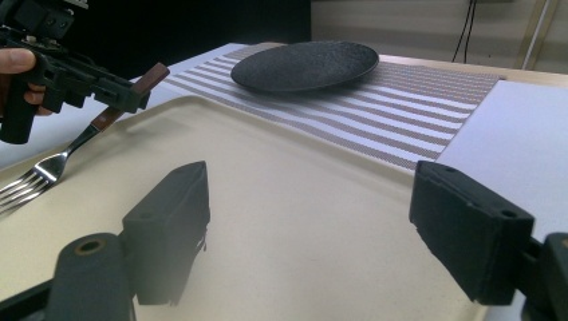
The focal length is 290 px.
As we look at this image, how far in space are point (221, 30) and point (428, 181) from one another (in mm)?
1032

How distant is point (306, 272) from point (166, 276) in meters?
0.113

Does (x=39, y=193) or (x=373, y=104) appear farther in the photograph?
(x=373, y=104)

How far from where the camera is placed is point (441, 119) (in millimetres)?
283

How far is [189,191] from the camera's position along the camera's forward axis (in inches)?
3.05

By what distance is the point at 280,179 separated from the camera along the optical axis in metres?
0.237

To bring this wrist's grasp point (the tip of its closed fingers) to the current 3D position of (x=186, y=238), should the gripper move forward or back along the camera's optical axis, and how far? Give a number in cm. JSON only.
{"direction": "back", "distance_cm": 3.7}

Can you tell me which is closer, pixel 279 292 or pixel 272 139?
pixel 279 292

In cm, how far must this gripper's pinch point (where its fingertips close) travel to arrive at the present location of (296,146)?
16.1

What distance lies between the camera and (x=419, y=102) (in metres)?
0.317

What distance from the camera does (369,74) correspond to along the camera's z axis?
40.0cm

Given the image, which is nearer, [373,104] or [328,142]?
[328,142]

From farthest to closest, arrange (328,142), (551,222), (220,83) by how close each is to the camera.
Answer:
1. (220,83)
2. (328,142)
3. (551,222)

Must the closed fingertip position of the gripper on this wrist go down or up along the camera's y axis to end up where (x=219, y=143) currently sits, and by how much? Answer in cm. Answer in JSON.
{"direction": "up", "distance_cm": 2.3}

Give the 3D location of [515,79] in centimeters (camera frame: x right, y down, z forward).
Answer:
(30.3, -10.6, 37.8)

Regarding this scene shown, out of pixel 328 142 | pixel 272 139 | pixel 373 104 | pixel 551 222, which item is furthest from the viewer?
pixel 373 104

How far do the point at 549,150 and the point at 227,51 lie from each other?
531 mm

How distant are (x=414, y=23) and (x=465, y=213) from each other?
4.930ft

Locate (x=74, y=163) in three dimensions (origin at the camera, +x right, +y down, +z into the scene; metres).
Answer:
(-0.217, 0.004, 0.300)

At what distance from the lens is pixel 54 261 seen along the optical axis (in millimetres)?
198

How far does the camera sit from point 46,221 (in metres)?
0.232

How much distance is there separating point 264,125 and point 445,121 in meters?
0.178

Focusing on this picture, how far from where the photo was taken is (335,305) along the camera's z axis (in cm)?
14.9

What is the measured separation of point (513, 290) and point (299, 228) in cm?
13.4

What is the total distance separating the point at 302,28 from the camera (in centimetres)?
135.0

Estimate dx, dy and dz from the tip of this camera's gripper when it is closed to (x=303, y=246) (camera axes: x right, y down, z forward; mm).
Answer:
(4, 48, 69)

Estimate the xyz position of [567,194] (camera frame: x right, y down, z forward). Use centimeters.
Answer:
(18.6, 2.3, 19.0)
